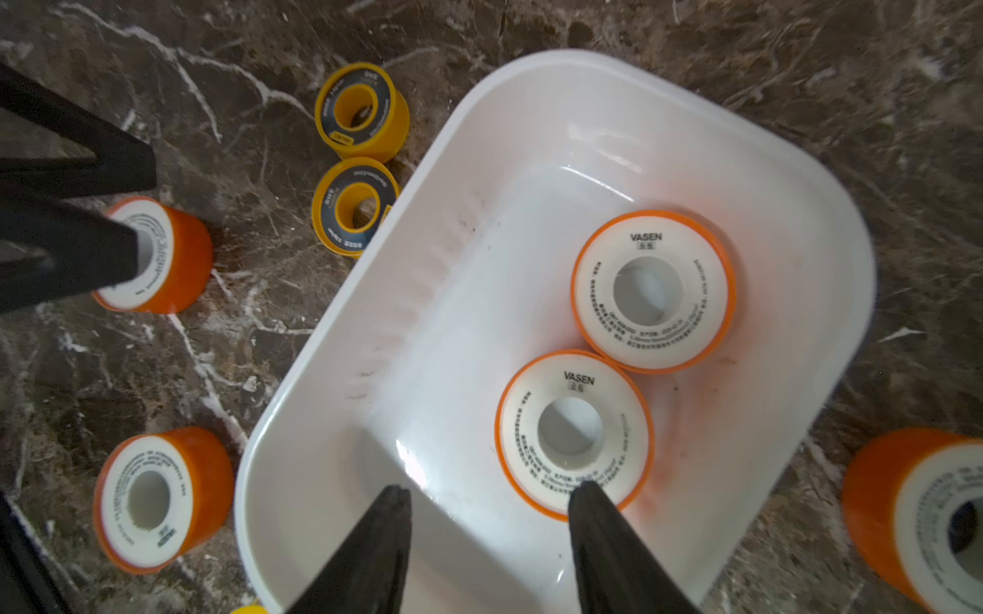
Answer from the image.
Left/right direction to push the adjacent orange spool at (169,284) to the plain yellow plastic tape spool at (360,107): right.
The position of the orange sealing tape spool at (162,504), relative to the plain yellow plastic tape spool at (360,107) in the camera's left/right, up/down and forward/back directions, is 0.110 m left, 0.232 m down and 0.021 m back.
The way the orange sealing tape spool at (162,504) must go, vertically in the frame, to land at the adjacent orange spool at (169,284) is up.
